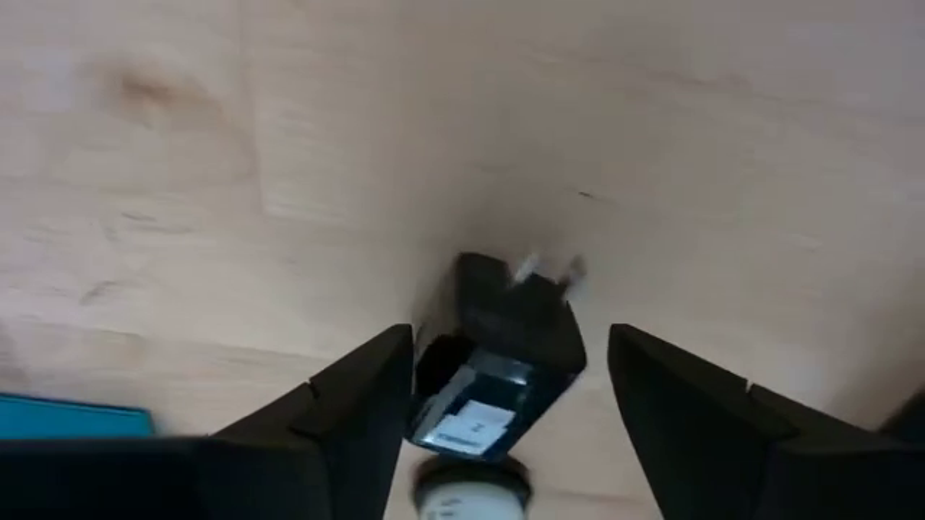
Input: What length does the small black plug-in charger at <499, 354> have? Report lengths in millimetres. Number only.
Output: 48
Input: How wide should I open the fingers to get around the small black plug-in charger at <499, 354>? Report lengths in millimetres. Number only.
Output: 31
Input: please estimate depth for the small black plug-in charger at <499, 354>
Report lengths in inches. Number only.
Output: 3.7
